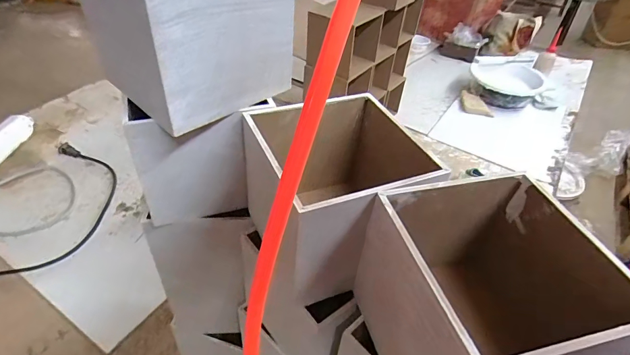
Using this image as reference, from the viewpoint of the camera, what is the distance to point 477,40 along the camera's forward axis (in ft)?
4.696

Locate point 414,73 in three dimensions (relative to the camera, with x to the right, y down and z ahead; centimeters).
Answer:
(34.1, -35.5, 130.1)

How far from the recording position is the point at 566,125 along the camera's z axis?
1137 mm

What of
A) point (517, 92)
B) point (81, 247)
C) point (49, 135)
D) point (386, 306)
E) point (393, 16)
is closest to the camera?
point (386, 306)

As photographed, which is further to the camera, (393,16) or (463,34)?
(463,34)

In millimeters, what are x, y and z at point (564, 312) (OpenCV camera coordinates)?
(181, 98, 276)

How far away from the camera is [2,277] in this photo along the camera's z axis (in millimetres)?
641

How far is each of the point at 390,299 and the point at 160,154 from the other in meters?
0.199

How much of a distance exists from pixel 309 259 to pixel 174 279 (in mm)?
216

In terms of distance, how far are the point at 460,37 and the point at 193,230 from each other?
137.9 centimetres

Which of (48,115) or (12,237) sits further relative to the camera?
(48,115)

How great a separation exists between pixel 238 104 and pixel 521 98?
1095 mm

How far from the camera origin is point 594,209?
1.869 m

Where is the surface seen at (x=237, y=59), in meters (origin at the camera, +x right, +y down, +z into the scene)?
(-0.054, -0.083, 0.265)

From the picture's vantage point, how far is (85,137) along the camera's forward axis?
3.045 feet

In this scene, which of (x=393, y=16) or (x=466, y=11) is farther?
(x=466, y=11)

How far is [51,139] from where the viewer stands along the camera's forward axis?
90.1 cm

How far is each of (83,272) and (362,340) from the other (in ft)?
1.904

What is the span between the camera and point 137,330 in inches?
23.31

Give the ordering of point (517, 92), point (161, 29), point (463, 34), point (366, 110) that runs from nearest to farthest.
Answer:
point (161, 29) → point (366, 110) → point (517, 92) → point (463, 34)

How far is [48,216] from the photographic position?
736mm

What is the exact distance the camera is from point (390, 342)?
24.2 cm

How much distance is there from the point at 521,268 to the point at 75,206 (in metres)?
0.789
